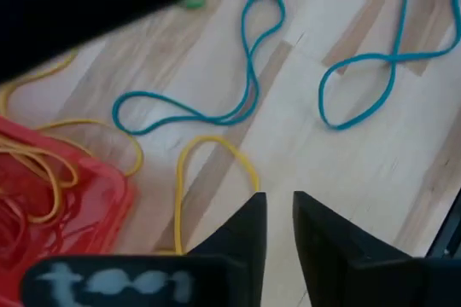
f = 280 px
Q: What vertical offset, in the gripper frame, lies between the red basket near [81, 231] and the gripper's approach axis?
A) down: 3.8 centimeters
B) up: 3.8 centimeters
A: A
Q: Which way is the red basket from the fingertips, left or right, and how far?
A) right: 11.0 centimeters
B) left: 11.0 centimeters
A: B
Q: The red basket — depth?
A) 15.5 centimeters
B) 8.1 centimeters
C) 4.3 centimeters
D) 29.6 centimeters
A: A
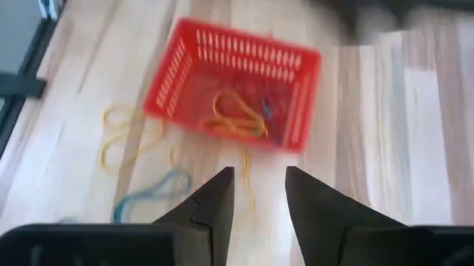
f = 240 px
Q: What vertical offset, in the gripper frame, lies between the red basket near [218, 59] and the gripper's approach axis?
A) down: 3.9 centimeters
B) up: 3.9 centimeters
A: B
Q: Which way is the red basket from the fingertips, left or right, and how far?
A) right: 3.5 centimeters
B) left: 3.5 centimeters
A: B
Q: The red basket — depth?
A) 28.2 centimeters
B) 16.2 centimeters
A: A
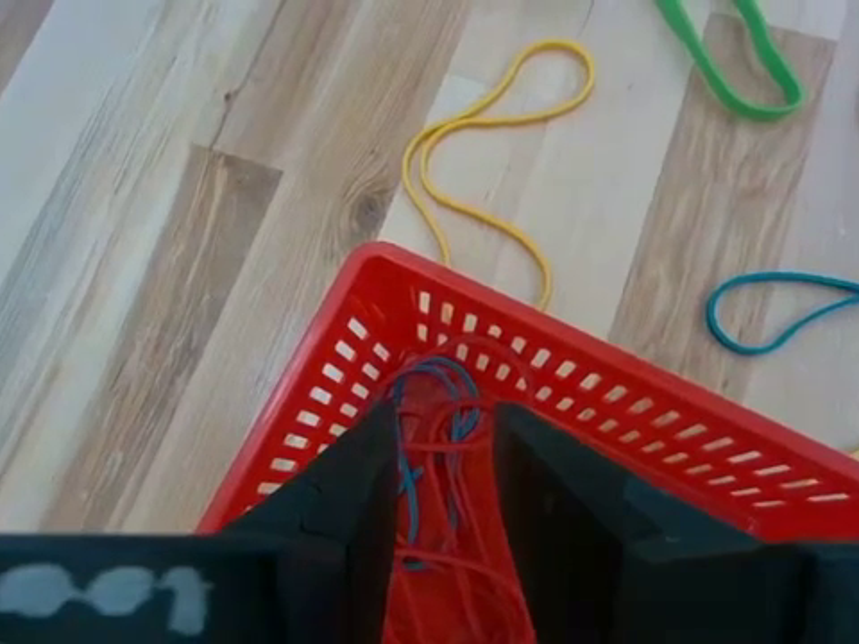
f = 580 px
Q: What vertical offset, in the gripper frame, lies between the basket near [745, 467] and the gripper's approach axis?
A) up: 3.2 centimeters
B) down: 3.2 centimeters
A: B
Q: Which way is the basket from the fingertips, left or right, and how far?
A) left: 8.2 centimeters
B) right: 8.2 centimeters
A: B
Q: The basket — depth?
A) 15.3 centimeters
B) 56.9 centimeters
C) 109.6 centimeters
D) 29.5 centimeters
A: A
